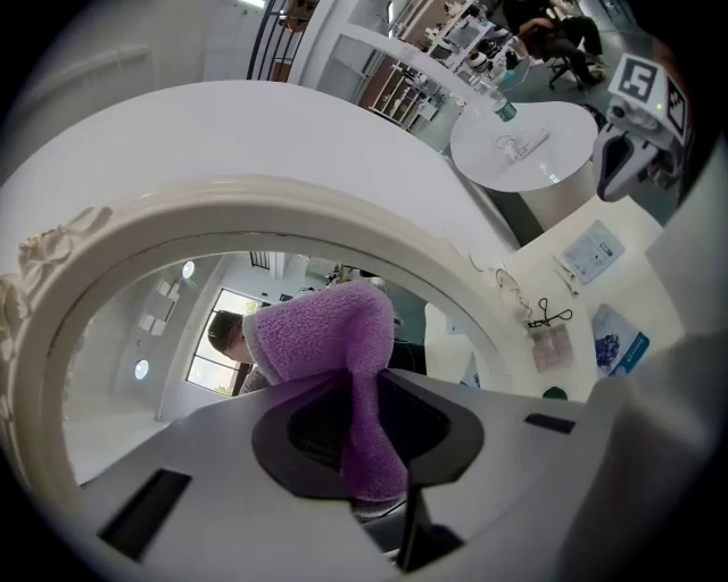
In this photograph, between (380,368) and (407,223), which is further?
(407,223)

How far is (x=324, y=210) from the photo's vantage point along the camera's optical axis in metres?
0.138

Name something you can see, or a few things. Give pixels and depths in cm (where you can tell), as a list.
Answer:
- mirror [283, 217]
- purple cloth [330, 335]: 10.4 cm

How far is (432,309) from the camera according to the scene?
75.0 cm

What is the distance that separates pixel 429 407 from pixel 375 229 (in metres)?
0.145

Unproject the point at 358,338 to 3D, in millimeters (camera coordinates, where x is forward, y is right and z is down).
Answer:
(106, -3, 31)

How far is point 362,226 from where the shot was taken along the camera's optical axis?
0.154 metres

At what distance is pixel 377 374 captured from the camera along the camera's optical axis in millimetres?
102

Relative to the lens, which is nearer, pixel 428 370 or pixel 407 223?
pixel 407 223

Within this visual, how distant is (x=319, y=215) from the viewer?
0.138m

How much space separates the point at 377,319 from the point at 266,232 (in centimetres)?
12.0

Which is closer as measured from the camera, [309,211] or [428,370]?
[309,211]

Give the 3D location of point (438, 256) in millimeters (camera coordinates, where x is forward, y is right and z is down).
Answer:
(186, 86, -38)

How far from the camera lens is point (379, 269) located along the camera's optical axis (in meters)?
0.197

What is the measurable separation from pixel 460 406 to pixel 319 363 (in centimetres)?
8.2

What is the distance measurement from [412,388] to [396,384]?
10mm

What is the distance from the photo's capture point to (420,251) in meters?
0.176

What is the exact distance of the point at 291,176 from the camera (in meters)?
0.143
